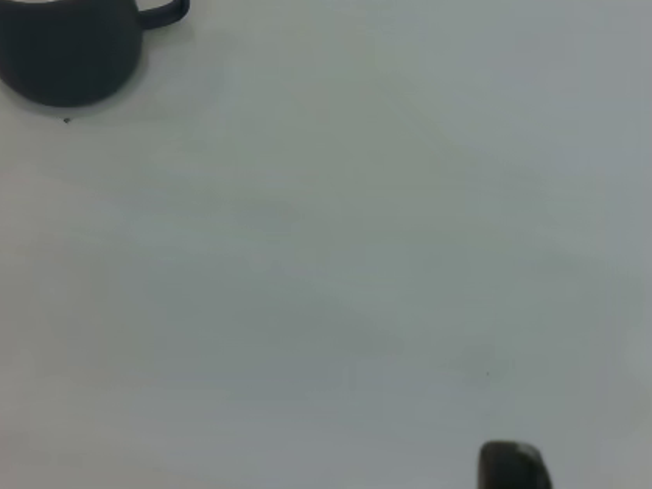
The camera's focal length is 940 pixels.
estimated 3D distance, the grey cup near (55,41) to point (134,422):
8.7 in
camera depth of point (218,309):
20.6 in
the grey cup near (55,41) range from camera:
21.4 in
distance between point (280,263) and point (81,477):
6.1 in
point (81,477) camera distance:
18.6 in
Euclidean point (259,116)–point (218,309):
5.4 in
